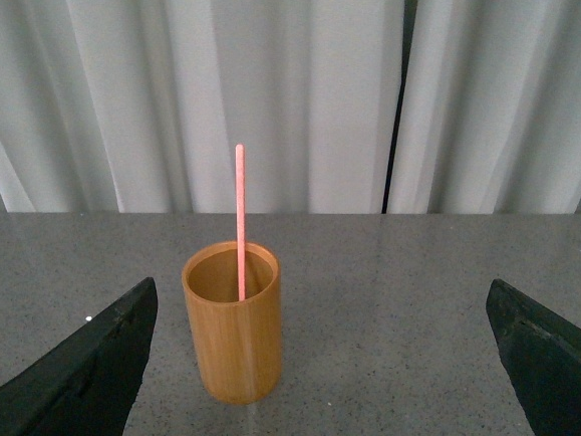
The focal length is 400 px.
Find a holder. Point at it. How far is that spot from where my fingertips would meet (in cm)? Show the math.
Where the fingertips would meet: pixel (313, 289), depth ≈ 10.0 cm
Holder: pixel (233, 340), depth ≈ 31.6 cm
Ahead = object depth − fingertip depth = 31.6 − 10.0 = 21.6 cm
Right of the fingertips ≈ -4.6 cm
Down from the fingertips ≈ 8.9 cm
Distance = √(ahead² + right² + down²) = √(21.6² + (-4.6)² + 8.9²) = 23.8 cm
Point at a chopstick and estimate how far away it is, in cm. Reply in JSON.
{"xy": [239, 219], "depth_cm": 35.5}
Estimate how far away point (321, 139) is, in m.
0.588
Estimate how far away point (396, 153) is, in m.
0.617
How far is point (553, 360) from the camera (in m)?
0.078
